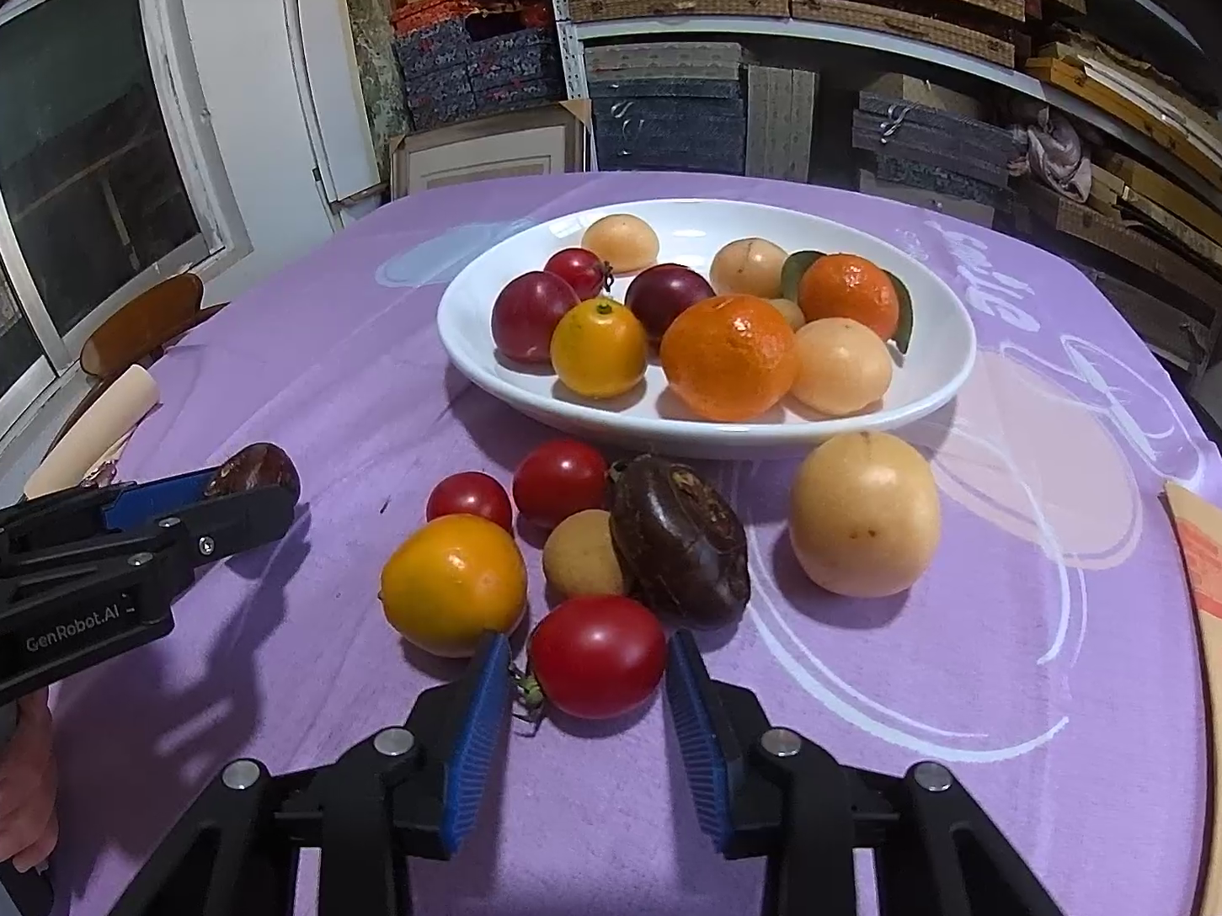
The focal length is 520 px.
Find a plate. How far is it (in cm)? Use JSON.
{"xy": [492, 268], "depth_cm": 26.4}
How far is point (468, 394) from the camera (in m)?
0.231
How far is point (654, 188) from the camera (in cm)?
48.5
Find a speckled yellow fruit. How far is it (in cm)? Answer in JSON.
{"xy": [455, 584], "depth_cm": 12.1}
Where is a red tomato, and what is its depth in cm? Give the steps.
Position in the image: (600, 652)
Opposite edges: (597, 596), (597, 719)
Apparent size = 719 - 596 = 123 px
Real size ~ 2.9 cm
Depth = focal length * real size / apparent size = 520 * 2.9 / 123 = 12.3 cm
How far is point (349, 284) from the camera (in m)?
0.389
